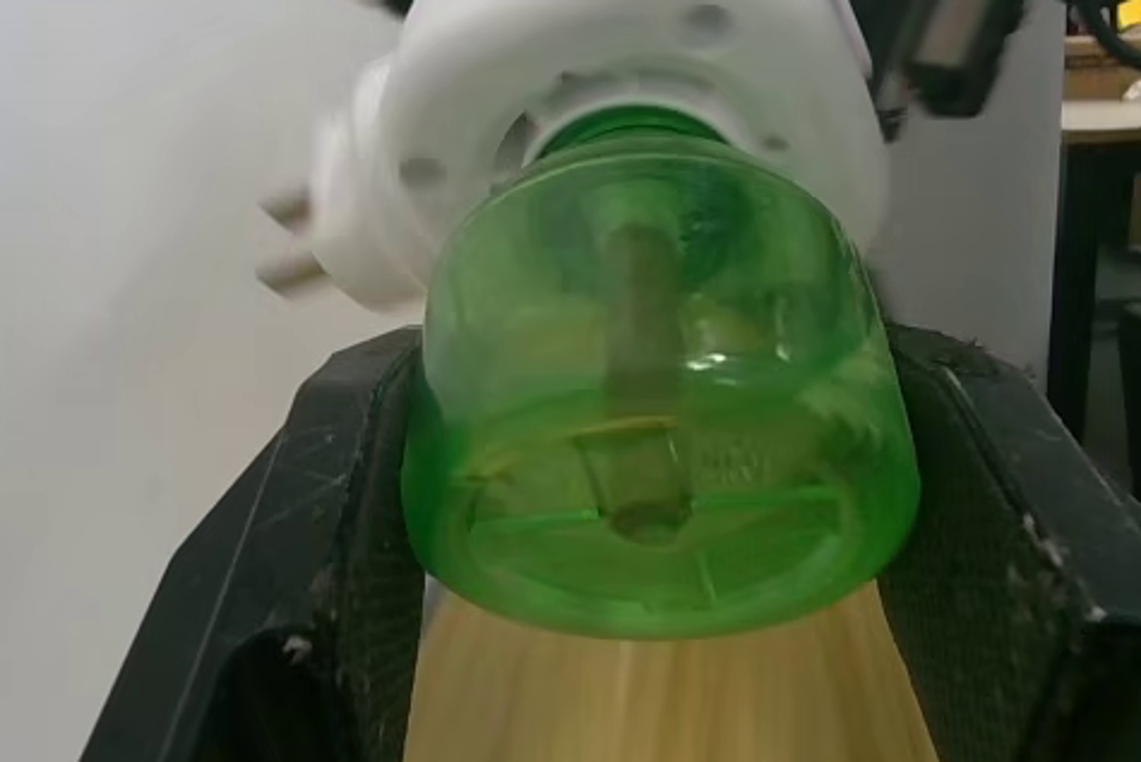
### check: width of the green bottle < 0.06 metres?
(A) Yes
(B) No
(A)

